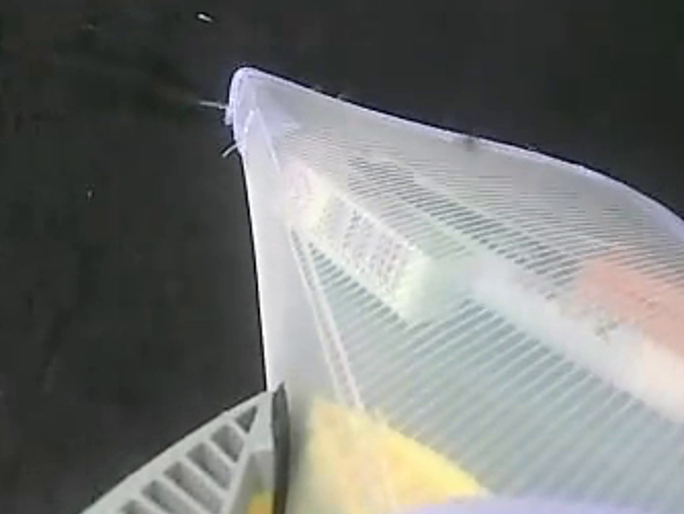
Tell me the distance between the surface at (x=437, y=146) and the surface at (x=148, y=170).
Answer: 8.5 centimetres
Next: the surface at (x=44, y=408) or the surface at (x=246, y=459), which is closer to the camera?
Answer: the surface at (x=246, y=459)
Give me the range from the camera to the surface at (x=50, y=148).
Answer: 27.4 centimetres
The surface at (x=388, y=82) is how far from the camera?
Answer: 28.3 centimetres
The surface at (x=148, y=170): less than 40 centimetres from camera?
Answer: yes
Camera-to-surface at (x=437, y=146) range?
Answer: 27.4 centimetres
